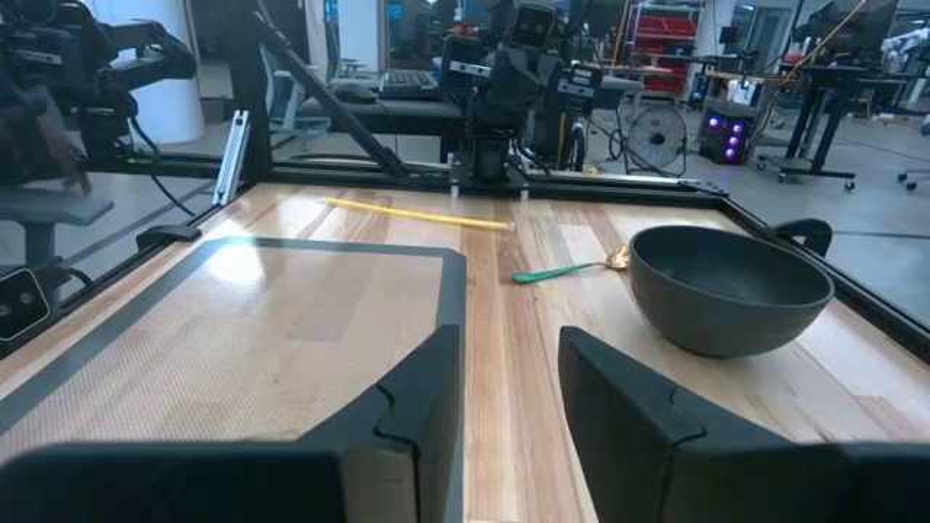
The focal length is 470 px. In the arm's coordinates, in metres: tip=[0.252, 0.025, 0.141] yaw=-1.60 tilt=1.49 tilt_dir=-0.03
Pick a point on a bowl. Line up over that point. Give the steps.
Bowl: pixel (734, 302)
Spot straight below the gripper: below the picture
Error right in the picture ~ 0.176 m
Error up in the picture ~ 0.187 m
Picture right, in the arm's axes = (cos(yaw), sin(yaw)) = (cos(-1.60), sin(-1.60)) = (-0.029, -1.000)
Picture up, in the arm's axes = (-sin(yaw), cos(yaw)) = (1.000, -0.029)
Move = error right * picture right + error up * picture up = 0.176 * (-0.029, -1.000) + 0.187 * (1.000, -0.029) = (0.182, -0.181) m
New position = tip + move = (0.252, 0.025) + (0.182, -0.181) = (0.434, -0.156) m
Length of the move = sqrt(0.182**2 + (-0.181)**2) = 0.257 m
Lined up to begin with (within 0.02 m)? 0.257 >= 0.02, so no
